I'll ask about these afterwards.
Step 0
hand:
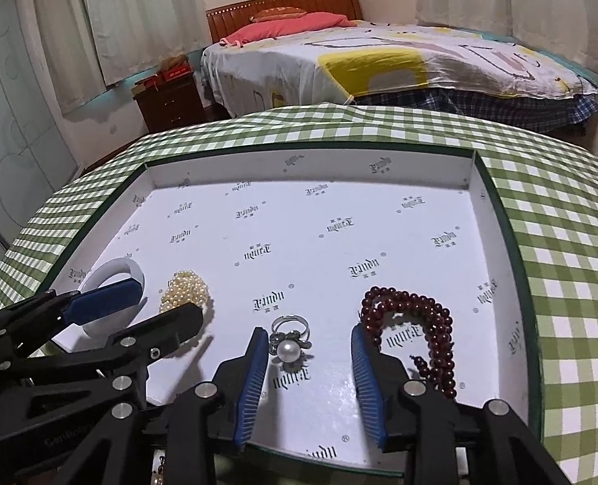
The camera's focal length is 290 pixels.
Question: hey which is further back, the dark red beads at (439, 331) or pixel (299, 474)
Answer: the dark red beads at (439, 331)

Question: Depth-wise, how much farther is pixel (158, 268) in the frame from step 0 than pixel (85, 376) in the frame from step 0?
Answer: 5.0in

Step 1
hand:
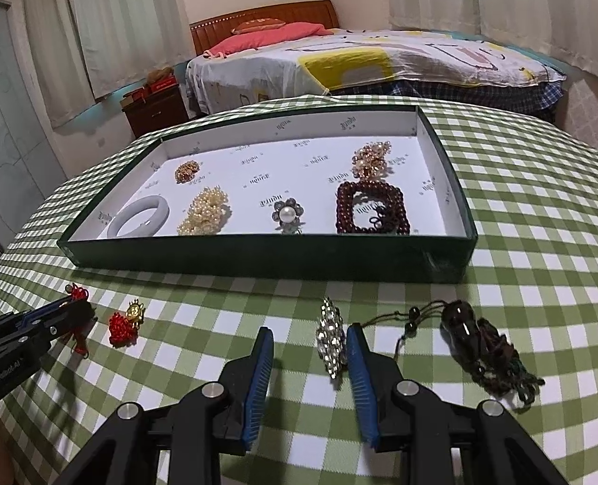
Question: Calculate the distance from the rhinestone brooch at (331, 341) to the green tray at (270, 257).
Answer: 2.2in

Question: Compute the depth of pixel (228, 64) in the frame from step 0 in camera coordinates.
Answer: 43.4in

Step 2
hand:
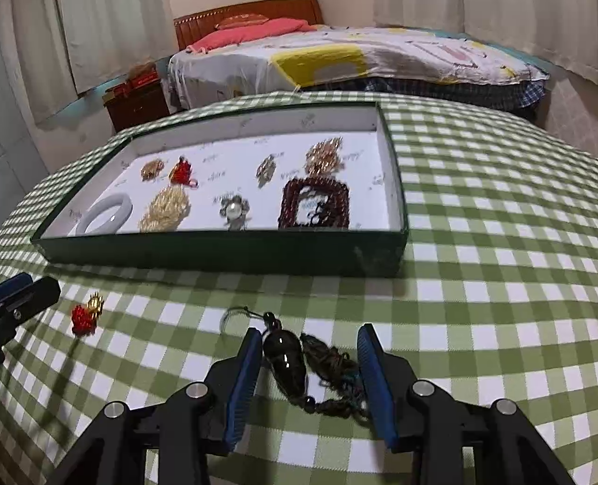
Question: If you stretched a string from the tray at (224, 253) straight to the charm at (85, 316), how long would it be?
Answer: 4.4in

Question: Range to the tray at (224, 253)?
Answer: 6.1in

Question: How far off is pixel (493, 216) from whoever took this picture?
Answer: 7.0in

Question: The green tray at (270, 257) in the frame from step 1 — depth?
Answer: 6.0in

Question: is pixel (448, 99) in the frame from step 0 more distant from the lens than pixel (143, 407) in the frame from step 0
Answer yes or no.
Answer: yes

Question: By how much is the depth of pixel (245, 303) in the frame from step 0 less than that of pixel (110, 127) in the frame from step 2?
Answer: 70.1in

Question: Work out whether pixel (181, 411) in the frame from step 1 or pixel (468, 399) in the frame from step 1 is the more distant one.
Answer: pixel (468, 399) in the frame from step 1

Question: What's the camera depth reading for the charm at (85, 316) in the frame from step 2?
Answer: 5.9in

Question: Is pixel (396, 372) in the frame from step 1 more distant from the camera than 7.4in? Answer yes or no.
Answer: no

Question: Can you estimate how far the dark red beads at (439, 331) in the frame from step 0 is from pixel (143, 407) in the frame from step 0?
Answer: 5.0in

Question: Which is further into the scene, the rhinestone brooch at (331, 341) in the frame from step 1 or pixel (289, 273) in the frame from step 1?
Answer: pixel (289, 273) in the frame from step 1

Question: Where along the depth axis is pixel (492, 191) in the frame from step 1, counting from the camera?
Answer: 7.7in

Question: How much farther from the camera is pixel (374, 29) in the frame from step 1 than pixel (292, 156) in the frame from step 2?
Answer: 63.9in

